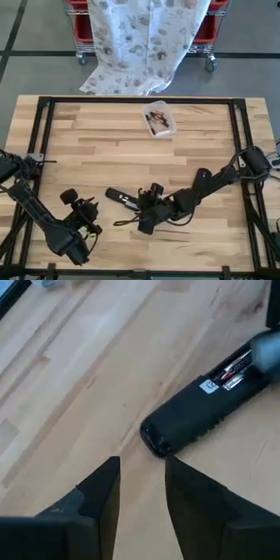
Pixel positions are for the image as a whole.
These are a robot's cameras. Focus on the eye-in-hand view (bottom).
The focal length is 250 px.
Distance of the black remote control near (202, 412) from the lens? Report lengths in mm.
It's roughly 198 mm from the lens.

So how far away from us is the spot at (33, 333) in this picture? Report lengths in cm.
Estimated at 39.6 cm.

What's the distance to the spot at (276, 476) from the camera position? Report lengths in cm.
17.8 cm from the camera.

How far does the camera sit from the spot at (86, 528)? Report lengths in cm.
I'd estimate 4.8 cm.

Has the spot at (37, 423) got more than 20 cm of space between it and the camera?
Yes

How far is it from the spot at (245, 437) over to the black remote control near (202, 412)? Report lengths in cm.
Just about 3.6 cm.

